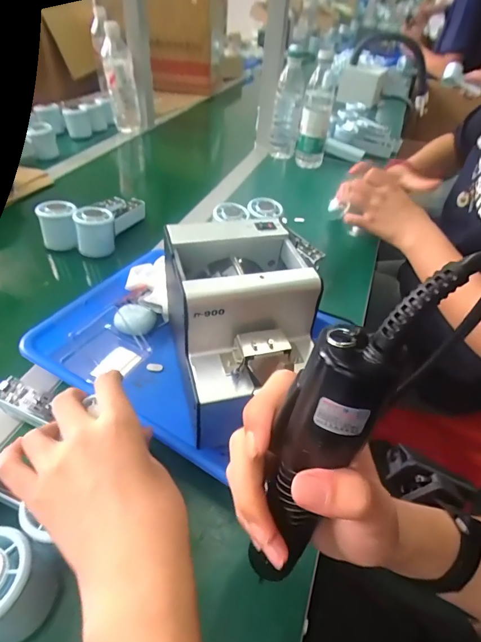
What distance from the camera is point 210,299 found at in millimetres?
328

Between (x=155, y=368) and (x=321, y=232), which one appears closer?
(x=155, y=368)

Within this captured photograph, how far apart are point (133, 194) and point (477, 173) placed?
0.866 meters

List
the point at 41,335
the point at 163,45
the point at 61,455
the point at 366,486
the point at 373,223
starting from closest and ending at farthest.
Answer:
1. the point at 366,486
2. the point at 61,455
3. the point at 41,335
4. the point at 373,223
5. the point at 163,45

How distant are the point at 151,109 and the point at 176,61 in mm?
433

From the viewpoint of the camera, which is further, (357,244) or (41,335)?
(357,244)

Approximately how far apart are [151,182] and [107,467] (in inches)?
43.15

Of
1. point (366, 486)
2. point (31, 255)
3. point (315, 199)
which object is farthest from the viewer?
point (315, 199)

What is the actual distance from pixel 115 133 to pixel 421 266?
0.876 meters

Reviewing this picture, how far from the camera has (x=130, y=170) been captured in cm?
108.6

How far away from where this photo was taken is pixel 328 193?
1.019 meters

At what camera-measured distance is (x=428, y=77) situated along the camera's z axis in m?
2.202

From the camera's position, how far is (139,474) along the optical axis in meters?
0.245

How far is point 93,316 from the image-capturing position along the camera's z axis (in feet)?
1.623

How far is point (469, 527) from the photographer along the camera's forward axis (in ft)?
0.908

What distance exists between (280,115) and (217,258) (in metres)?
0.621

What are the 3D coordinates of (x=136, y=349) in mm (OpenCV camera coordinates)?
(-121, 33, 461)

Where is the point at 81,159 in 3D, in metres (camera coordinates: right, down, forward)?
(-0.394, -0.400, 0.977)

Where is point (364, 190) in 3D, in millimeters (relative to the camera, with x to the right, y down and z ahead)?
(188, -196, 596)

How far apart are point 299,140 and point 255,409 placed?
0.851m

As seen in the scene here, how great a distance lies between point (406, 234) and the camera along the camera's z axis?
56.6cm

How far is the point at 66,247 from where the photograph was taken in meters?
0.614

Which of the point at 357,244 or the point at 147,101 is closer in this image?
the point at 357,244
